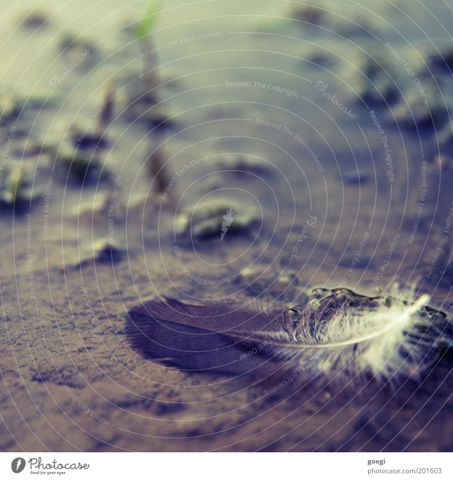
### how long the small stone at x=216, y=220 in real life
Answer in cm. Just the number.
2.4

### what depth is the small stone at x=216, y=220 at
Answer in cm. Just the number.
20.8

